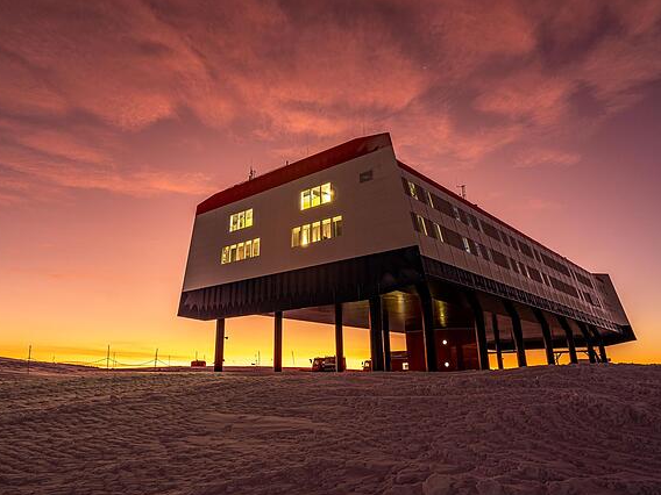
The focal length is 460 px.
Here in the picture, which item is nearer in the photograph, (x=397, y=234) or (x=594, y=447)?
(x=594, y=447)

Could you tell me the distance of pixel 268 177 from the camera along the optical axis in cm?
3539

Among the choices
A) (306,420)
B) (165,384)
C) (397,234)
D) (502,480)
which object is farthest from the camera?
(397,234)

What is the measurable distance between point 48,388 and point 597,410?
1920 cm

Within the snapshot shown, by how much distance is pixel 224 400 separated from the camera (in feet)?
47.8

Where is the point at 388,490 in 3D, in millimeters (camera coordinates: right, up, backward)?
(764, -3286, -6308)

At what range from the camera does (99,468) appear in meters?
8.15

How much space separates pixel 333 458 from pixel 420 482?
71.1 inches

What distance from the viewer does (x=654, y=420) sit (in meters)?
9.85

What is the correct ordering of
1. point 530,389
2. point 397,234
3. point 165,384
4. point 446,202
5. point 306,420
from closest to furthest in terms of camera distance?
point 306,420
point 530,389
point 165,384
point 397,234
point 446,202

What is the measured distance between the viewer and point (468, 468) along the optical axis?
7243mm

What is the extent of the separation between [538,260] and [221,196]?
3091 cm

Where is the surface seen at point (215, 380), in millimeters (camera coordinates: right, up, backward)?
(-4859, -5619, -19225)

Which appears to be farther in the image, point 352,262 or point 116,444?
point 352,262

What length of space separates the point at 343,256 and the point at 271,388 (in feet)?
46.7

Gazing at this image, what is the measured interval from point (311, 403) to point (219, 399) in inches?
133

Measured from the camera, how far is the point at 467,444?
28.3 ft

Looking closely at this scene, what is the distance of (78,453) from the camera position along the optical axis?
30.2 ft

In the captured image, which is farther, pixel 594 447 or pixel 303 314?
pixel 303 314

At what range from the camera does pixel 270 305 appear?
32.6 meters

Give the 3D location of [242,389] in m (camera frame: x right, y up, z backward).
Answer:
(-3.20, -5.15, -16.54)

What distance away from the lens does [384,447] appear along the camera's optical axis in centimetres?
856

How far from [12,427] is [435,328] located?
41.6 meters
